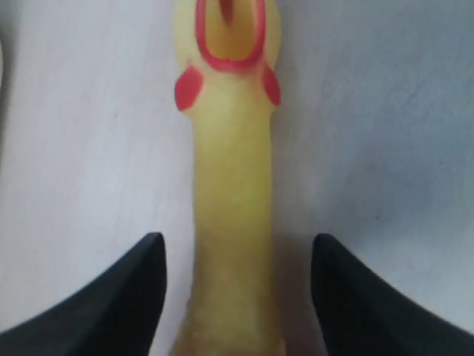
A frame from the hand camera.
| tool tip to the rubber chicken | 0.07 meters |
